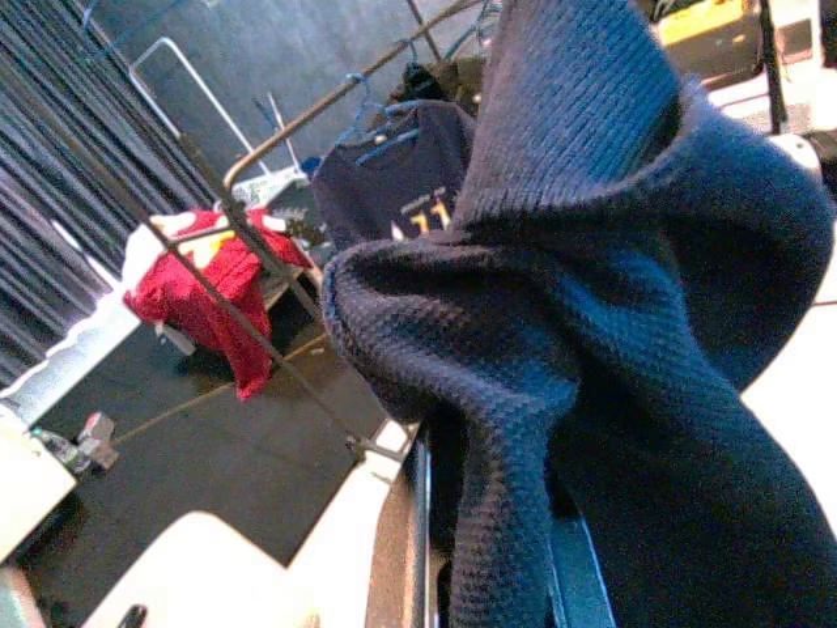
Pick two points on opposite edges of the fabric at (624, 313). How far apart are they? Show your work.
Physical size ≈ 7.7 cm
Opposite edges: (326, 315), (803, 312)
Apparent size = √((803 - 326)² + (315 - 312)²) = 477 px
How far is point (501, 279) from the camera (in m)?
0.073
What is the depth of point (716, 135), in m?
0.065
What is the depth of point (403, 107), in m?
1.028
